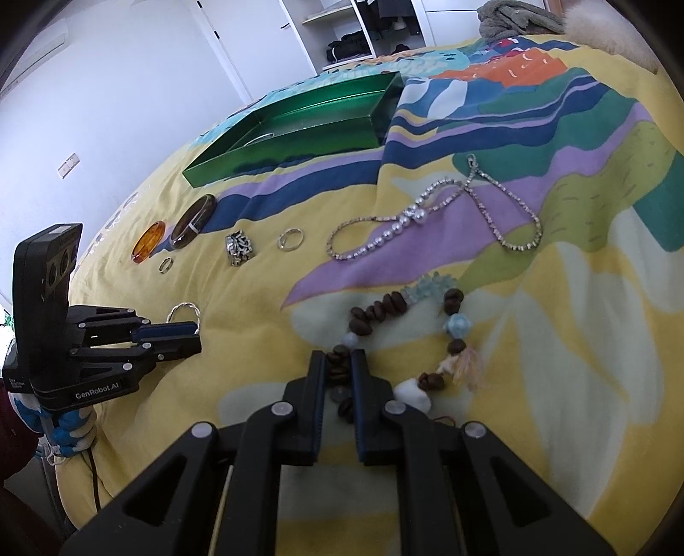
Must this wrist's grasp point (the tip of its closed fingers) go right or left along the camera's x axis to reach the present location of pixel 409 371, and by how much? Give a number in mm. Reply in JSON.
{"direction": "right", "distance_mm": 27}

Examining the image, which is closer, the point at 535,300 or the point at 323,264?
the point at 535,300

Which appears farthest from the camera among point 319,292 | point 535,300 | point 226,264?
point 226,264

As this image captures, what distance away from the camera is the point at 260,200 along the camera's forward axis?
233mm

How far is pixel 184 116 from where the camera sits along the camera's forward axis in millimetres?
1575

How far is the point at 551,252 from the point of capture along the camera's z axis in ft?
0.279

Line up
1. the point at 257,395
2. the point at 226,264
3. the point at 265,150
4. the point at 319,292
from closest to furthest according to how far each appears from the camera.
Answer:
the point at 257,395
the point at 319,292
the point at 226,264
the point at 265,150

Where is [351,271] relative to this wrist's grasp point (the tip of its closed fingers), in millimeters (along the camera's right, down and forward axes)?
(5, -45, 2)

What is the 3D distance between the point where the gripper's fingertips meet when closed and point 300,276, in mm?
51

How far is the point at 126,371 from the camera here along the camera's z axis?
0.382ft

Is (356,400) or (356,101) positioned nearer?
(356,400)

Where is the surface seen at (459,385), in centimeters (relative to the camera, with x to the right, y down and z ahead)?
(4.4, 3.5, 8.3)

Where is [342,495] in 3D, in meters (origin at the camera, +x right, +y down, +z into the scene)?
(0.002, 0.074, 0.072)

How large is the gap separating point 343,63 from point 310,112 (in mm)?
1386

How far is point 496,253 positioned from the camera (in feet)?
0.345

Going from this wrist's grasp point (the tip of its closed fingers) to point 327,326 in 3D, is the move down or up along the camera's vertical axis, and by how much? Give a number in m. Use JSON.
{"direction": "up", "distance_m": 0.019}

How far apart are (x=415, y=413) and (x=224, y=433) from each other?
0.196ft

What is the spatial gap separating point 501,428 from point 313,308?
0.097m

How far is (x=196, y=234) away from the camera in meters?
0.237

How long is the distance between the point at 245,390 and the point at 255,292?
0.208 feet

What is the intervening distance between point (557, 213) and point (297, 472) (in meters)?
0.165

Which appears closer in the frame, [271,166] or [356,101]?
[271,166]

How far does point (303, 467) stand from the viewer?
83 millimetres

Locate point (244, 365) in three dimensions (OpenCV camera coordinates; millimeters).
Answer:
(-47, 38, 121)

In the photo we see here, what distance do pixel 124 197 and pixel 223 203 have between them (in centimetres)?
184.4

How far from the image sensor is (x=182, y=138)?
1.633 metres

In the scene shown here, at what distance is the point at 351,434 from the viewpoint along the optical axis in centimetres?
8.8
